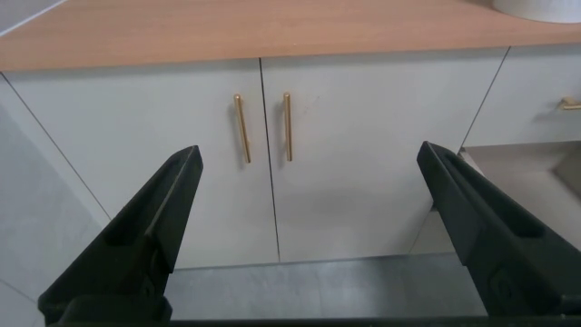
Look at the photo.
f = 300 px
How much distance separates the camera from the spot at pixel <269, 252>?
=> ~83.9 cm
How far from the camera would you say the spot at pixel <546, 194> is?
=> ~76.4 cm
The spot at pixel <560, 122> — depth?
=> ~58.9 cm
